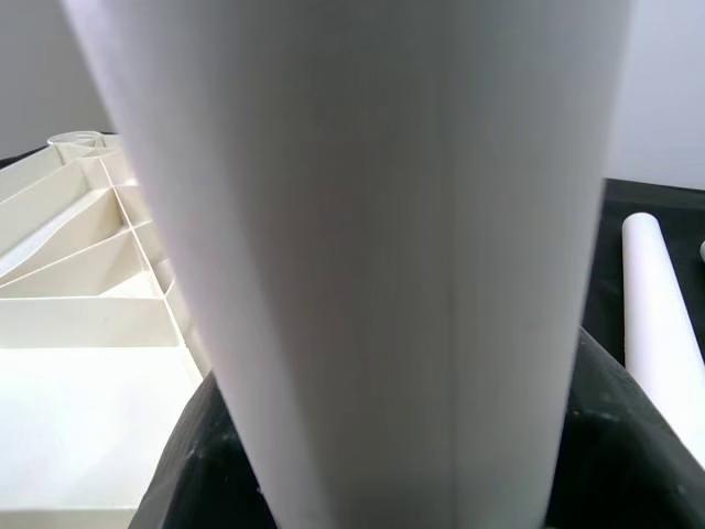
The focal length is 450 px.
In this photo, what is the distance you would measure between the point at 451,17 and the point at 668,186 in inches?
20.80

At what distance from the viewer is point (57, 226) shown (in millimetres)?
298

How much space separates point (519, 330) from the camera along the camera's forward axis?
5.4cm

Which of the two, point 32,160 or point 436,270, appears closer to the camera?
point 436,270

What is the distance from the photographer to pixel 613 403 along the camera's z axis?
0.203 feet

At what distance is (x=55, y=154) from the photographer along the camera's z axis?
15.29 inches

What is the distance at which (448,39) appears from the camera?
4.0 cm

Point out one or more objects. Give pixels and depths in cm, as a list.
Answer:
- white leg (386, 219): 4.5 cm

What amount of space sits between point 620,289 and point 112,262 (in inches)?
14.00

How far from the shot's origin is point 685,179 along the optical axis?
0.448 metres

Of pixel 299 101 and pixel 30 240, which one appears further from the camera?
pixel 30 240

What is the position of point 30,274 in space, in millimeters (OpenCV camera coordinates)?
(-179, 9, 246)

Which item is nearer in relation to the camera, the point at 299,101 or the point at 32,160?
the point at 299,101

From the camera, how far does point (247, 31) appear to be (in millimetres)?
39

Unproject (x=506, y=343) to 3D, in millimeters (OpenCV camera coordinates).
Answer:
(18, 10, 54)

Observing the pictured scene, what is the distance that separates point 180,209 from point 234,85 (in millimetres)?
16

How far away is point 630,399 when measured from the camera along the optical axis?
62 millimetres

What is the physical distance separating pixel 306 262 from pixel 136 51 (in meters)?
0.026
